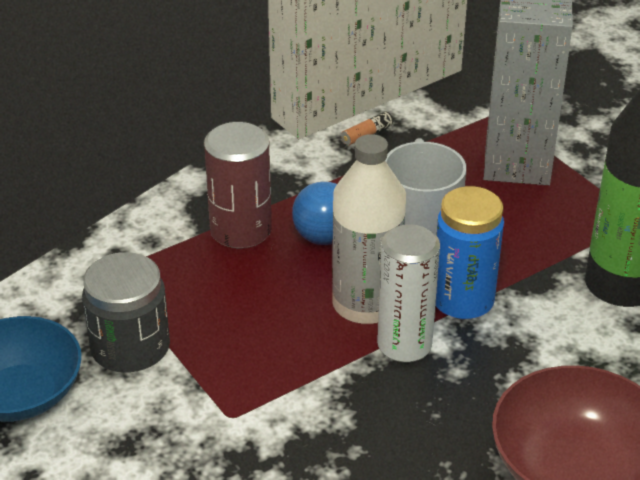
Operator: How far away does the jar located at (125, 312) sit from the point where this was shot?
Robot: Around 121 cm.
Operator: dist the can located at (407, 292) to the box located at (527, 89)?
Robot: Around 32 cm.
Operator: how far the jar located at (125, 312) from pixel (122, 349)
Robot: Around 4 cm.
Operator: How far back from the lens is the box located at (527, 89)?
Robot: Around 140 cm.
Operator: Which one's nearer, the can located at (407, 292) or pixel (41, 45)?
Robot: The can located at (407, 292).
